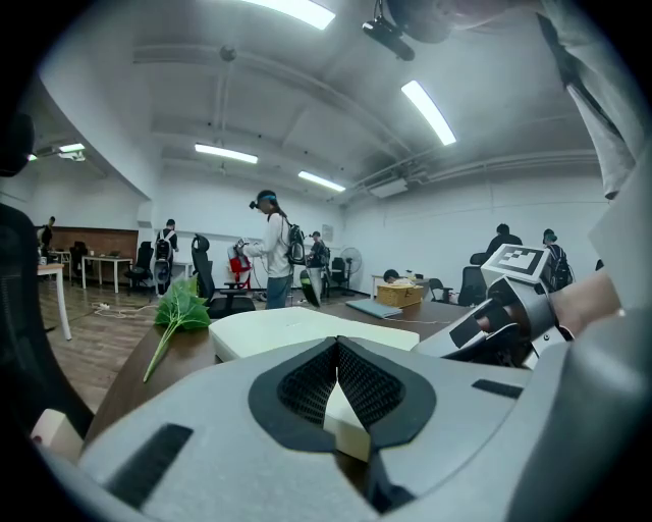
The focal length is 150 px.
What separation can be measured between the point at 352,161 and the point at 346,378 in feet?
13.109

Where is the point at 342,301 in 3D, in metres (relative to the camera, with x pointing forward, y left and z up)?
(3.654, -0.296, -1.008)

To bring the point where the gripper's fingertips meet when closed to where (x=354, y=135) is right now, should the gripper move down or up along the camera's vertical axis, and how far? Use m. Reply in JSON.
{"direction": "up", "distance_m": 2.422}

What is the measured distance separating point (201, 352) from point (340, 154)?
3810mm

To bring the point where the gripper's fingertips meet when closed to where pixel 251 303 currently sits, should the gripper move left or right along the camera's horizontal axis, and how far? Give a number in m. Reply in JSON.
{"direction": "left", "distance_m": 0.860}

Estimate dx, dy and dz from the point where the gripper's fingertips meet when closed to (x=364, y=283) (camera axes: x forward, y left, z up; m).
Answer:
(4.245, -0.959, -0.646)

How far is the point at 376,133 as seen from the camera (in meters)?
2.305

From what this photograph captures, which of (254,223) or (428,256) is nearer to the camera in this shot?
(428,256)

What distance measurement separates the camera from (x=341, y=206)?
16.896 ft

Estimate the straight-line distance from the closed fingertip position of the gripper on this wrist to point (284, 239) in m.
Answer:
1.318

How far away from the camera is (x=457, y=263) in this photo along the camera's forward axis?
8.228ft

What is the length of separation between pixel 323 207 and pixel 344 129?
8.449ft

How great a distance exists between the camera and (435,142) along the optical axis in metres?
2.255

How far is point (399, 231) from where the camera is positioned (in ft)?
11.701

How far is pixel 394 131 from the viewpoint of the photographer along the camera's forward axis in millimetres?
2246

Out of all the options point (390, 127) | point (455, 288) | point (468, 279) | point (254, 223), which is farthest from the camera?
point (254, 223)

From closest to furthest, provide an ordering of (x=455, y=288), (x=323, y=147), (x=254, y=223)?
(x=455, y=288)
(x=323, y=147)
(x=254, y=223)

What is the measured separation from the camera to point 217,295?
114.99 inches

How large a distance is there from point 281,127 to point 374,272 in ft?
12.942

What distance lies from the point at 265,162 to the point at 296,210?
5.120 ft

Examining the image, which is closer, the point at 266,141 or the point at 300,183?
the point at 266,141

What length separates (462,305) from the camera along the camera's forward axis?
1.664m

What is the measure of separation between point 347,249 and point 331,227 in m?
0.928

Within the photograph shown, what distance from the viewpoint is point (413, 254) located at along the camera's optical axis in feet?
10.777

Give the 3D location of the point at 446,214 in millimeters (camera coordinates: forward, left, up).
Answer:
(2691, -2399, 933)

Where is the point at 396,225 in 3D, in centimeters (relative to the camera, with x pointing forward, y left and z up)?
(363.6, -164.9, 84.5)
